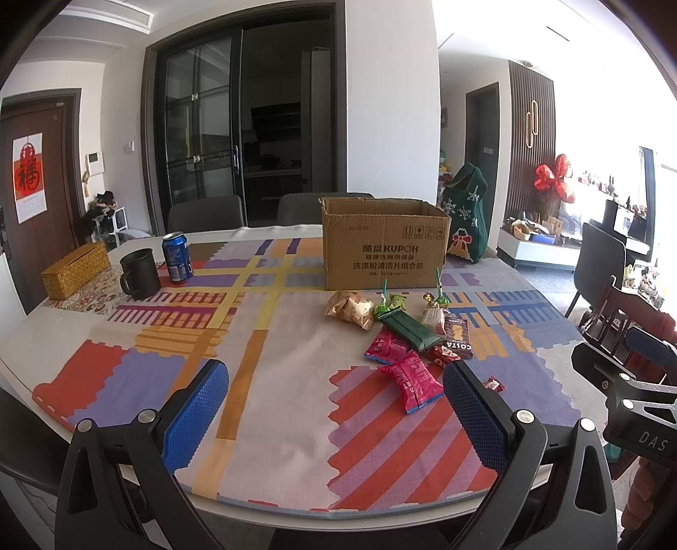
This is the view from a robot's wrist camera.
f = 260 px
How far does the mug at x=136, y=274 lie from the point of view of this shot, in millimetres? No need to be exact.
440 mm
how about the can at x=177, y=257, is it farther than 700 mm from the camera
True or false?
false
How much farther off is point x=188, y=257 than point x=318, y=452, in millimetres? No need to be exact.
313 mm
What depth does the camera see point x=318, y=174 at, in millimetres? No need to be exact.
1689 mm
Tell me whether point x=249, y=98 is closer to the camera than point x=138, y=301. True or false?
false
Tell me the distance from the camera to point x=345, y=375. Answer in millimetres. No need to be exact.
307 mm
